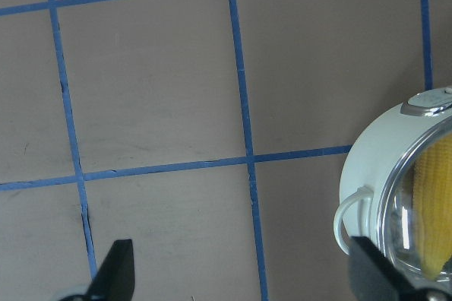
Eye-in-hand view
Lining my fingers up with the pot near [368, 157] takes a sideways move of 16 centimetres to the right.
